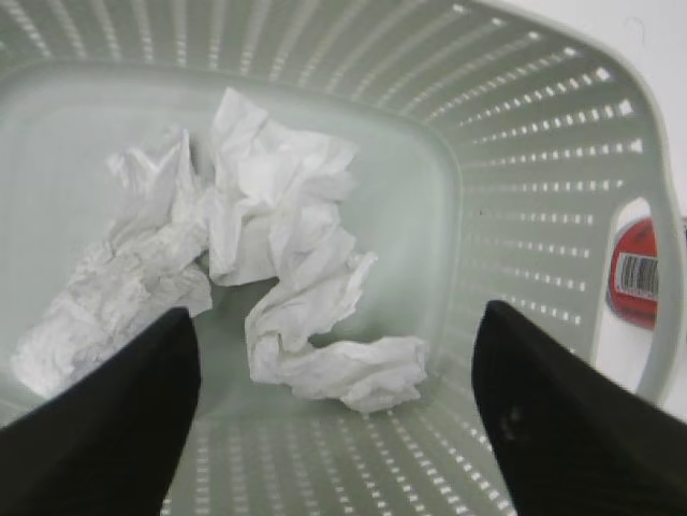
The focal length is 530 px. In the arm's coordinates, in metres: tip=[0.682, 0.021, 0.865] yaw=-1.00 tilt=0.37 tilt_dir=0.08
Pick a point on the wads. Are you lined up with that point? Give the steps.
Wads: pixel (289, 258)
Where the gripper would land: (299, 285)
Offset right in the picture ≈ -0.004 m
Offset up in the picture ≈ 0.011 m
Picture right, in the arm's axes = (cos(yaw), sin(yaw)) = (cos(-1.00), sin(-1.00)) = (0.540, -0.841)
Picture up, in the arm's axes = (-sin(yaw), cos(yaw)) = (0.841, 0.540)
Move = offset right * picture right + offset up * picture up = -0.004 * (0.540, -0.841) + 0.011 * (0.841, 0.540) = (0.007, 0.009) m
Target = tip + move = (0.682, 0.021) + (0.007, 0.009) = (0.689, 0.030) m
Distance to move = sqrt(0.007^2 + 0.009^2) = 0.011 m
Lined up (within 0.02 m)? 0.011 < 0.02, so yes
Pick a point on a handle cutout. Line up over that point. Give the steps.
Handle cutout: pixel (638, 273)
Where the gripper would land: (299, 285)
Offset right in the picture ≈ 0.147 m
Offset up in the picture ≈ -0.002 m
Picture right, in the arm's axes = (cos(yaw), sin(yaw)) = (cos(-1.00), sin(-1.00)) = (0.540, -0.841)
Picture up, in the arm's axes = (-sin(yaw), cos(yaw)) = (0.841, 0.540)
Move = offset right * picture right + offset up * picture up = 0.147 * (0.540, -0.841) + (-0.002) * (0.841, 0.540) = (0.078, -0.125) m
Target = tip + move = (0.682, 0.021) + (0.078, -0.125) = (0.760, -0.104) m
Distance to move = sqrt(0.078^2 + (-0.125)^2) = 0.147 m
Already lined up (within 0.02 m)? 0.147 >= 0.02, so no
